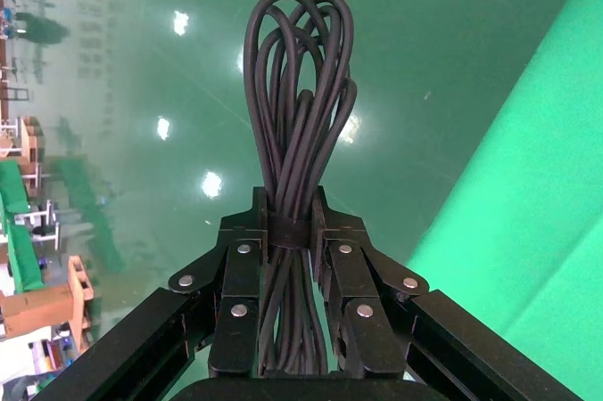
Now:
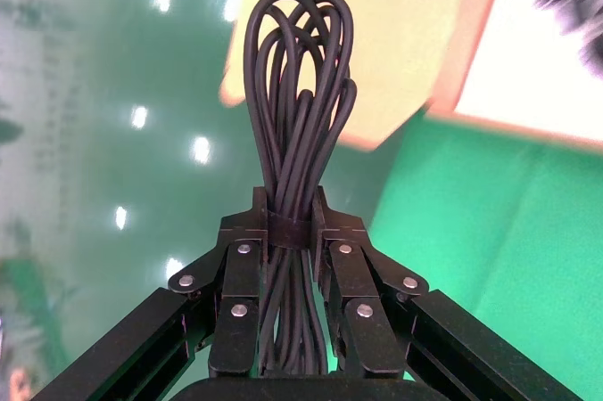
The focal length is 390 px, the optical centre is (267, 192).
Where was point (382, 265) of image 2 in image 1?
on the gripper
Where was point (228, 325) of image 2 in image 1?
on the gripper
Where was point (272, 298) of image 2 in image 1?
moved
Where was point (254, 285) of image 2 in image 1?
on the gripper
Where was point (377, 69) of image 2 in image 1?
out of view
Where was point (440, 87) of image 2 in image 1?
out of view
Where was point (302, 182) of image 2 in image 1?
moved
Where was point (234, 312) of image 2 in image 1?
on the gripper
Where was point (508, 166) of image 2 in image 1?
out of view
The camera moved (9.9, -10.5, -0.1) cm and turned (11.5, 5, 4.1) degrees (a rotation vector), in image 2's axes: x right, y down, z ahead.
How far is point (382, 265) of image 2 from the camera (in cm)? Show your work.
Match in image 1: it moves with the camera, so can't triangulate
Estimated depth ≈ 11.8 cm
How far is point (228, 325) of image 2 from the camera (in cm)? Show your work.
Match in image 1: it moves with the camera, so can't triangulate
Estimated depth ≈ 8.9 cm
